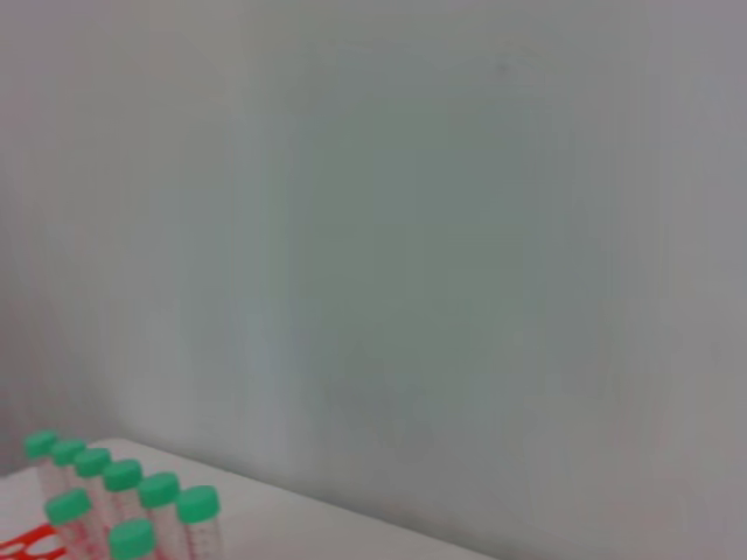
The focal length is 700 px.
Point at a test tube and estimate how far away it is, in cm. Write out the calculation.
Pixel: (199, 504)
Edge pixels: (183, 524), (217, 522)
Span in the image = √((217 − 183)² + (524 − 522)²) = 34 px
True span ≈ 1.7 cm
Depth = focal length × true span / span in the image = 700 × 1.7 / 34 = 35.0 cm
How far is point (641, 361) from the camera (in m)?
0.398
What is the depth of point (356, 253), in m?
0.509
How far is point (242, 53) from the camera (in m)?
0.534
